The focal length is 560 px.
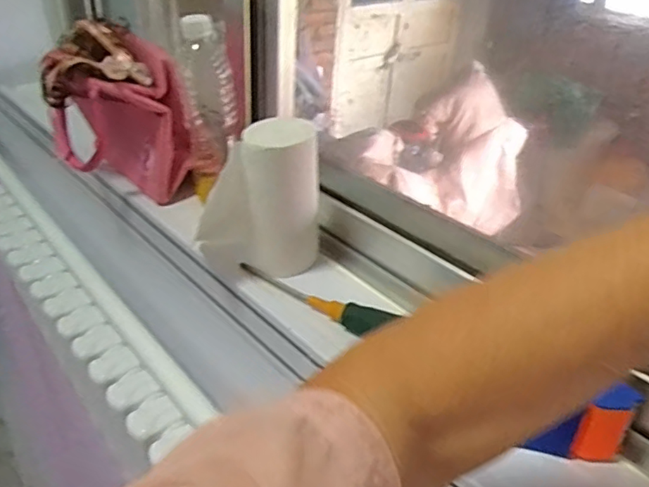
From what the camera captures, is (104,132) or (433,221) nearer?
(433,221)

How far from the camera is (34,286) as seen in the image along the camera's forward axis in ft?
3.117

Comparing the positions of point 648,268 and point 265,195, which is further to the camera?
point 265,195

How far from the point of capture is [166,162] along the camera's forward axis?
2.347ft

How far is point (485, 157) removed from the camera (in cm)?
189.7

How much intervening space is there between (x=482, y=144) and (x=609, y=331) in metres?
1.738

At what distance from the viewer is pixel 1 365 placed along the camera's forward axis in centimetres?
133.0

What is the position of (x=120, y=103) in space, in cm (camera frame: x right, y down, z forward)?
(-24.6, -16.8, 68.1)

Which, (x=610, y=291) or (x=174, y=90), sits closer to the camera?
(x=610, y=291)

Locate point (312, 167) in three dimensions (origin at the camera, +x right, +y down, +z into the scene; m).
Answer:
(-0.011, -0.076, 0.558)

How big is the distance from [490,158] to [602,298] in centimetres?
173.3

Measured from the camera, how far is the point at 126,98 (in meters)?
0.672

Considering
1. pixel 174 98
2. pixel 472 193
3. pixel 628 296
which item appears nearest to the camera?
pixel 628 296

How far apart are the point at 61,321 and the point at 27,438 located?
0.843 meters

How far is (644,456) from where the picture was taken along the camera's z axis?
417 mm

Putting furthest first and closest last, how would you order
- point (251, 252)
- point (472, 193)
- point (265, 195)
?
point (472, 193), point (251, 252), point (265, 195)

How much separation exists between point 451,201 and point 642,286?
1709 millimetres

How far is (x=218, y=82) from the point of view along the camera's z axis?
0.629 meters

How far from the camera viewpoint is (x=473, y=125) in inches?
74.10

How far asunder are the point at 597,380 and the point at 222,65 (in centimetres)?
51.7

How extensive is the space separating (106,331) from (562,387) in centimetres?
76.7

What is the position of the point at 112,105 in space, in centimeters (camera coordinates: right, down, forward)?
(-25.6, -16.6, 68.3)

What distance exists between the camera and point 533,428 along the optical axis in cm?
26.6
